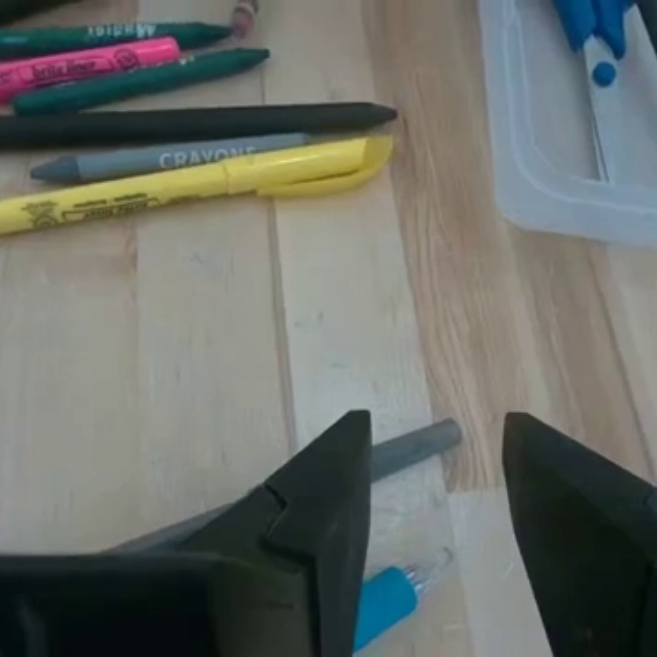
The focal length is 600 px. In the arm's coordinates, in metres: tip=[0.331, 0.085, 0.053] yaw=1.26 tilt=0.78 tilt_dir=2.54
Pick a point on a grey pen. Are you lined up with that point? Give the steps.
Grey pen: at (417, 448)
Where the gripper would land if lowered straight down: (352, 485)
Error right in the picture: about 0.018 m
Error up in the picture: about 0.011 m
Picture right, in the arm's axes = (cos(yaw), sin(yaw)) = (cos(1.26), sin(1.26)) = (0.306, 0.952)
Picture up, in the arm's axes = (-sin(yaw), cos(yaw)) = (-0.952, 0.306)
Move = error right * picture right + error up * picture up = 0.018 * (0.306, 0.952) + 0.011 * (-0.952, 0.306) = (-0.005, 0.021) m
Target = tip + move = (0.331, 0.085) + (-0.005, 0.021) = (0.326, 0.106) m
Distance to move = sqrt((-0.005)^2 + 0.021^2) = 0.022 m
Lined up (within 0.02 m)? 0.022 >= 0.02, so no
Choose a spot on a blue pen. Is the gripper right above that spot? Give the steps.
Blue pen: at (389, 597)
Where the gripper would land if lowered straight down: (352, 485)
Error right in the picture: about 0.009 m
Error up in the picture: about -0.031 m
Picture right, in the arm's axes = (cos(yaw), sin(yaw)) = (cos(1.26), sin(1.26)) = (0.306, 0.952)
Picture up, in the arm's axes = (-sin(yaw), cos(yaw)) = (-0.952, 0.306)
Move = error right * picture right + error up * picture up = 0.009 * (0.306, 0.952) + (-0.031) * (-0.952, 0.306) = (0.032, -0.001) m
Target = tip + move = (0.331, 0.085) + (0.032, -0.001) = (0.363, 0.084) m
Distance to move = sqrt(0.032^2 + (-0.001)^2) = 0.032 m
Lined up (within 0.02 m)? 0.032 >= 0.02, so no
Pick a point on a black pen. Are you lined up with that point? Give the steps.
Black pen: at (172, 125)
Where the gripper would land if lowered straight down: (352, 485)
Error right in the picture: about -0.066 m
Error up in the picture: about 0.114 m
Picture right, in the arm's axes = (cos(yaw), sin(yaw)) = (cos(1.26), sin(1.26)) = (0.306, 0.952)
Picture up, in the arm's axes = (-sin(yaw), cos(yaw)) = (-0.952, 0.306)
Move = error right * picture right + error up * picture up = -0.066 * (0.306, 0.952) + 0.114 * (-0.952, 0.306) = (-0.129, -0.028) m
Target = tip + move = (0.331, 0.085) + (-0.129, -0.028) = (0.202, 0.057) m
Distance to move = sqrt((-0.129)^2 + (-0.028)^2) = 0.132 m
Lined up (within 0.02 m)? 0.132 >= 0.02, so no
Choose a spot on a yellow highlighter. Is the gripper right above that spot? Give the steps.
Yellow highlighter: at (172, 188)
Where the gripper would land if lowered straight down: (352, 485)
Error right in the picture: about -0.063 m
Error up in the picture: about 0.087 m
Picture right, in the arm's axes = (cos(yaw), sin(yaw)) = (cos(1.26), sin(1.26)) = (0.306, 0.952)
Picture up, in the arm's axes = (-sin(yaw), cos(yaw)) = (-0.952, 0.306)
Move = error right * picture right + error up * picture up = -0.063 * (0.306, 0.952) + 0.087 * (-0.952, 0.306) = (-0.102, -0.033) m
Target = tip + move = (0.331, 0.085) + (-0.102, -0.033) = (0.229, 0.052) m
Distance to move = sqrt((-0.102)^2 + (-0.033)^2) = 0.107 m
Lined up (within 0.02 m)? 0.107 >= 0.02, so no
